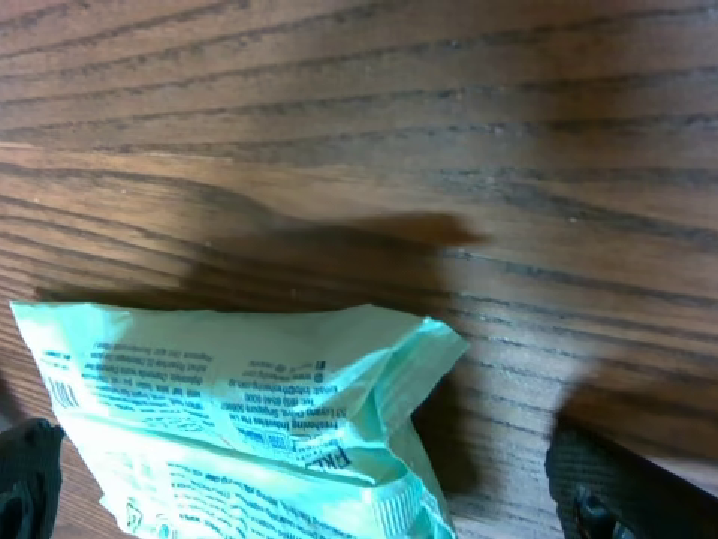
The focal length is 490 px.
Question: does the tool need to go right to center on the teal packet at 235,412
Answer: no

